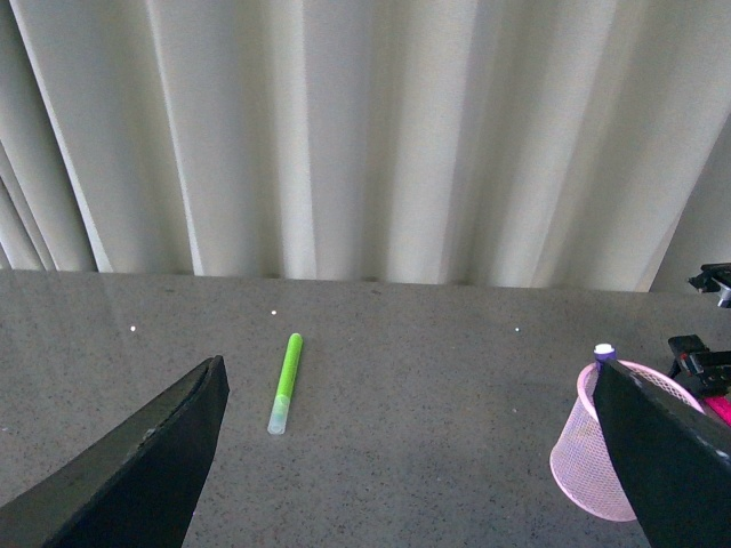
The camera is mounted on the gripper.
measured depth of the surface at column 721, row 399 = 48.1cm
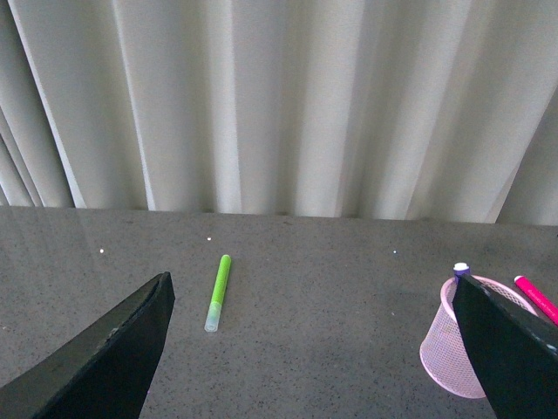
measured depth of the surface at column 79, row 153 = 58.6cm
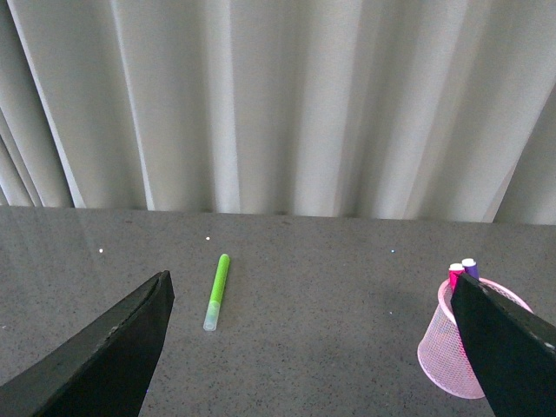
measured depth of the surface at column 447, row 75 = 51.2cm
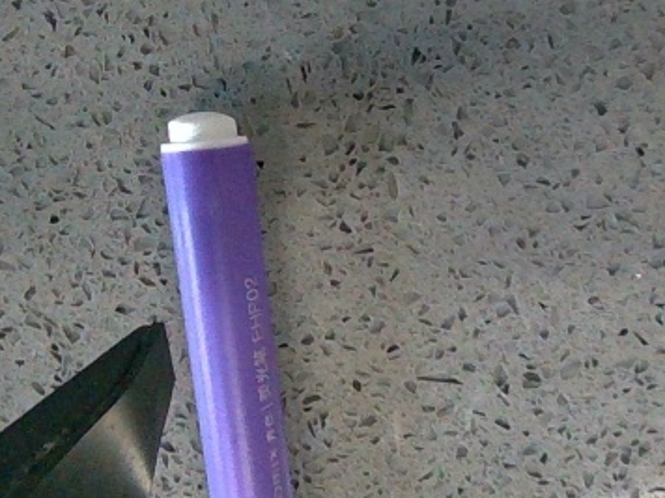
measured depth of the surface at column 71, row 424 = 8.1cm
